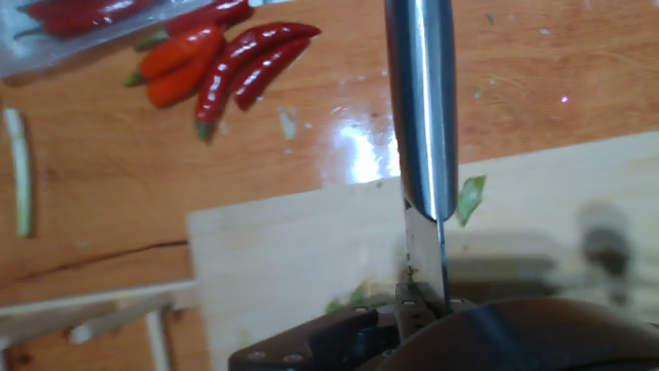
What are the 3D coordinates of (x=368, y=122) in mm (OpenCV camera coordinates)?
(23, -46, 329)

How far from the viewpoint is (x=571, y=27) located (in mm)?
312

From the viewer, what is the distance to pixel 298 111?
0.336m

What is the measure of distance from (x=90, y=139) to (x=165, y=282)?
0.124m

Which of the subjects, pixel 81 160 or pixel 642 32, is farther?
pixel 81 160

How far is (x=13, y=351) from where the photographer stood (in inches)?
14.25

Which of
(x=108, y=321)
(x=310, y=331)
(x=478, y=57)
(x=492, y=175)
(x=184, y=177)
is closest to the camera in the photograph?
(x=310, y=331)

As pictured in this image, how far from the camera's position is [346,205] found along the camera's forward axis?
0.312 metres

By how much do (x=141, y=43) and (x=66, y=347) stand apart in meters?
0.238

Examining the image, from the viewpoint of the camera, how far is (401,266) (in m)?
0.306

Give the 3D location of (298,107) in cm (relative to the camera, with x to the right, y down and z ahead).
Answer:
(-2.8, -5.8, 33.6)

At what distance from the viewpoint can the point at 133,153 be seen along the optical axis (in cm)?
35.3

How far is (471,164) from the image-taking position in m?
0.302

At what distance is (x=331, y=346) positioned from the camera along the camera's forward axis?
0.398 feet

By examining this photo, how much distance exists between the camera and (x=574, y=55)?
0.312 meters

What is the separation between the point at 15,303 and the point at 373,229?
0.286 m

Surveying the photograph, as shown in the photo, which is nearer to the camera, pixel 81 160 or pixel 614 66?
pixel 614 66

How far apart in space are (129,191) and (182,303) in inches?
3.79

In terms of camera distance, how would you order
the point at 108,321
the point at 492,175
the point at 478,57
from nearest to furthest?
1. the point at 108,321
2. the point at 492,175
3. the point at 478,57

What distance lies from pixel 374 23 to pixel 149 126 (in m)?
0.183

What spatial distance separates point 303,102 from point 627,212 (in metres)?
0.223

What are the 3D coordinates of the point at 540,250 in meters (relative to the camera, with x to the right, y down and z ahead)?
(0.129, 0.040, 0.295)

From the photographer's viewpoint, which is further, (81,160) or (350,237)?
(81,160)
